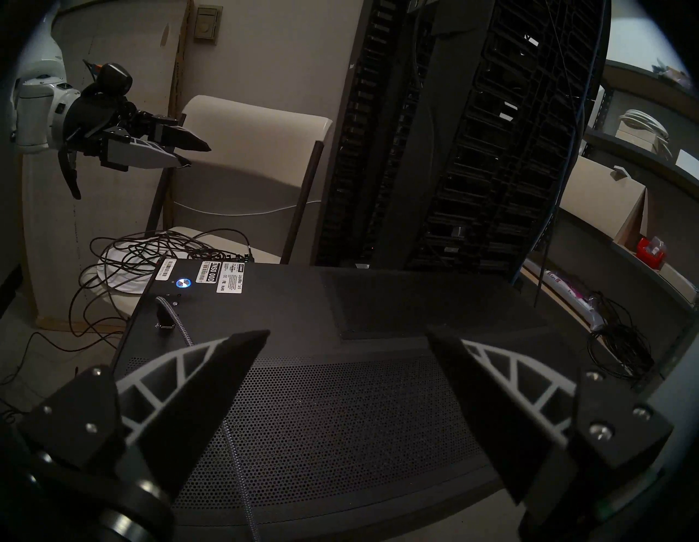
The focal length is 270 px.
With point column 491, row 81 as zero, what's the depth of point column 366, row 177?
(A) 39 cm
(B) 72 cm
B

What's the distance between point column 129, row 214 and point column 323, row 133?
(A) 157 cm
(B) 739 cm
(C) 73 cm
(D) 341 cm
C

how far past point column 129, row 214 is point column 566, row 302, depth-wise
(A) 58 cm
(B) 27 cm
B

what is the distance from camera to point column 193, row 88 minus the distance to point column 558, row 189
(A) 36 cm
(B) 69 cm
A

